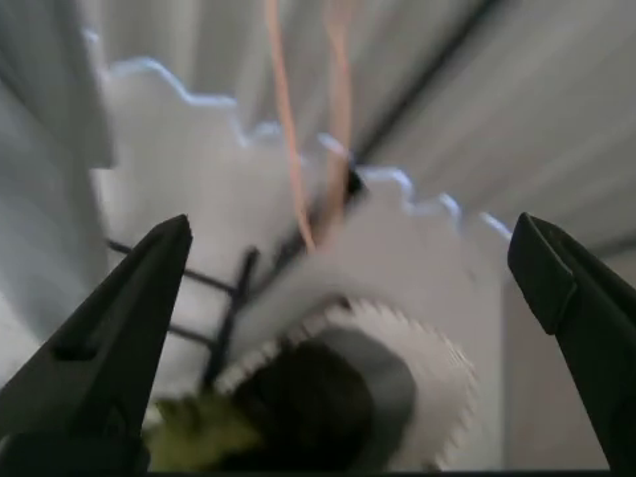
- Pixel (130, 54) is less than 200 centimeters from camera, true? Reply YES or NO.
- YES
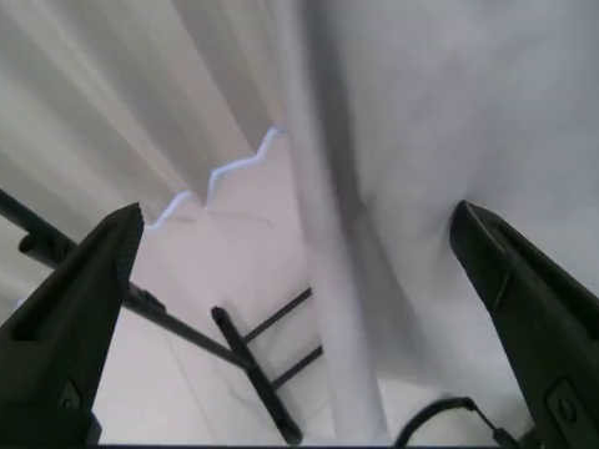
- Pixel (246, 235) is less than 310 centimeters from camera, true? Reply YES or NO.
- YES
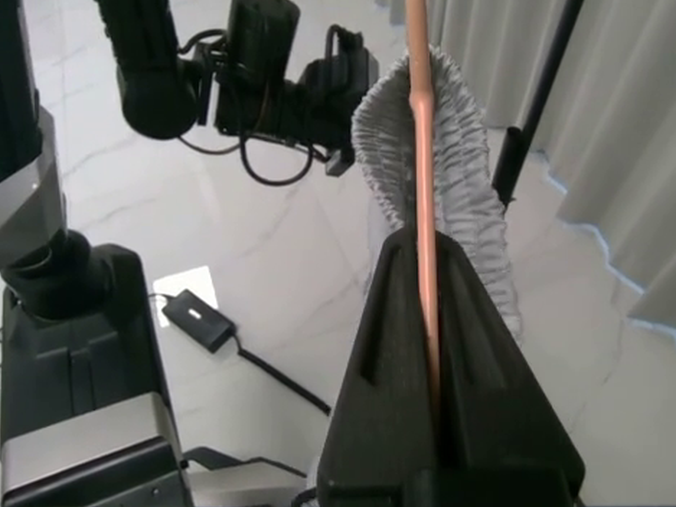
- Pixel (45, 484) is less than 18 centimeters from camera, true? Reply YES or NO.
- NO
